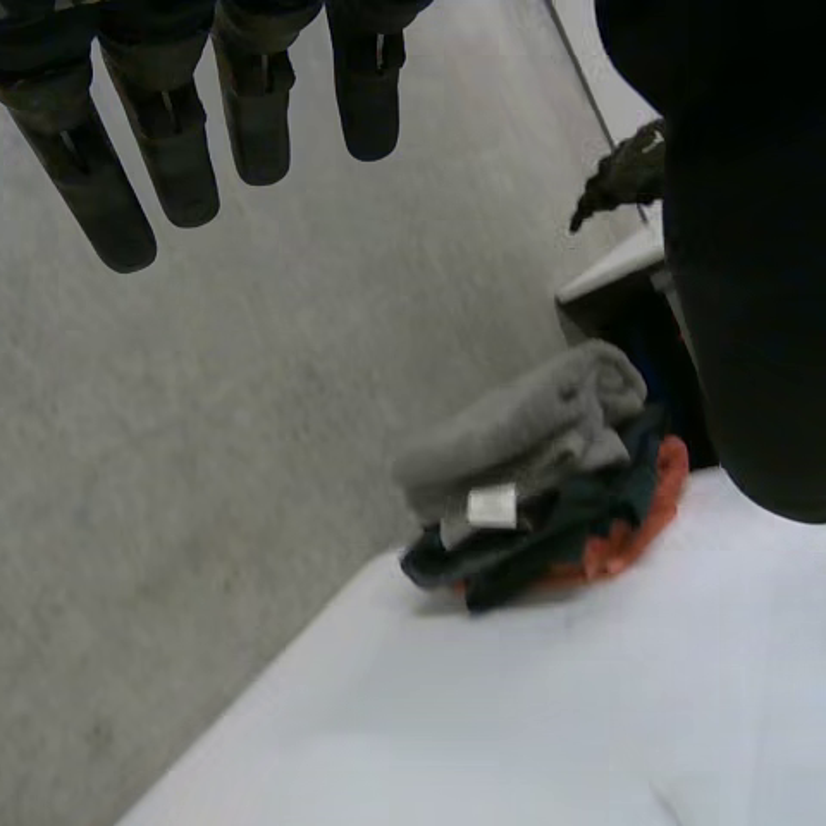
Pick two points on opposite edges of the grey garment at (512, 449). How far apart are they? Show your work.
True size ≈ 25.1 cm
Edges: (409, 506), (642, 379)
Apparent size = √((642 − 409)² + (506 − 379)²) = 265 px
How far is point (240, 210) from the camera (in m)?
0.965
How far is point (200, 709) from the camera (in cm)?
70.7
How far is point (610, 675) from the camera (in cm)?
46.6
